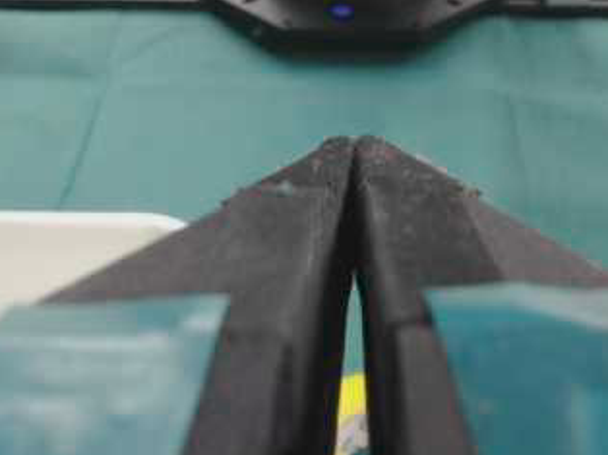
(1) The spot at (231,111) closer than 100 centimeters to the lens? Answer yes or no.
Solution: yes
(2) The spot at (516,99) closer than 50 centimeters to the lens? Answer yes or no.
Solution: no
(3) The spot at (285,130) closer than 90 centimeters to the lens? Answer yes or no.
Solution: yes
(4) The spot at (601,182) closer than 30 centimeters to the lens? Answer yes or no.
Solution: no
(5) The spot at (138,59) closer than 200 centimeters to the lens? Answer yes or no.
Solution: yes
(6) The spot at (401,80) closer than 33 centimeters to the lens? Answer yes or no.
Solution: no
